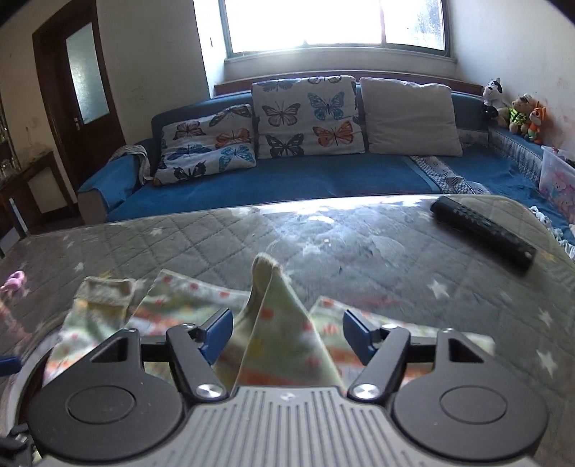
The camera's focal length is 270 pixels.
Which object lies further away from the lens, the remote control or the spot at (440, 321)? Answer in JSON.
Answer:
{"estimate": "remote control"}
